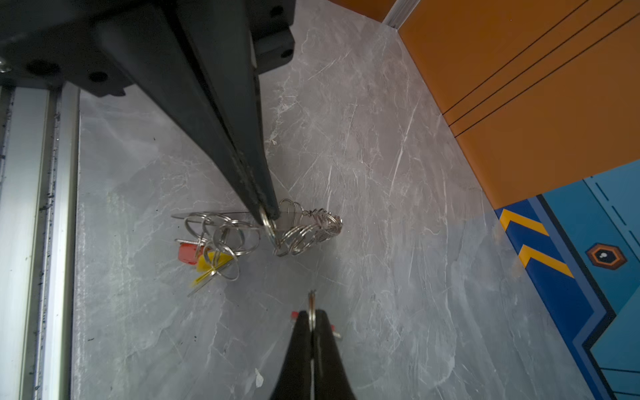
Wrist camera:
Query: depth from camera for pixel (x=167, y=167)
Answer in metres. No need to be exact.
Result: 0.24
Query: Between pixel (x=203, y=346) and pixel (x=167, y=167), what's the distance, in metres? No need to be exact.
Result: 0.17
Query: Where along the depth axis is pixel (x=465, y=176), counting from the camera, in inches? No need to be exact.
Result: 21
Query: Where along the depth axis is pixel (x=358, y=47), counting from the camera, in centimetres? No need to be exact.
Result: 54
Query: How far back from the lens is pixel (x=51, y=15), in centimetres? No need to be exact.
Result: 6
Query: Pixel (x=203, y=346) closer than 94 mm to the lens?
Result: No.
